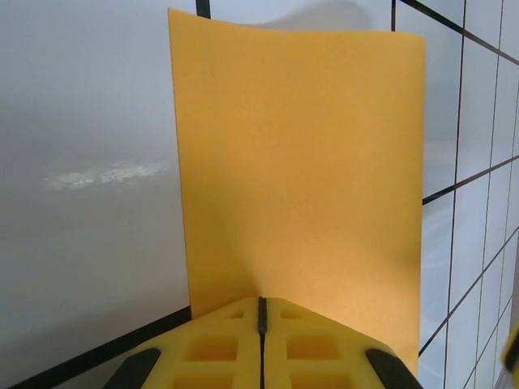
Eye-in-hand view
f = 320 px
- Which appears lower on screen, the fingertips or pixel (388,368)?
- In the photo, pixel (388,368) appears lower than the fingertips.
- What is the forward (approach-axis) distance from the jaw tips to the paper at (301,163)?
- Measured along the approach axis, the fingertips are short of the paper at (301,163) by 2.9 centimetres.
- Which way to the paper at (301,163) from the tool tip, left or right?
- Relative to the end effector, the paper at (301,163) falls on the right.
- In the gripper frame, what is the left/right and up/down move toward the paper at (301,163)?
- The in-plane displacement from the gripper axis to the paper at (301,163) amounts to 1.2 centimetres to the right and 3.6 centimetres up.
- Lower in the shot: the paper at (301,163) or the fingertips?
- In the shot, the fingertips appear lower than the paper at (301,163).
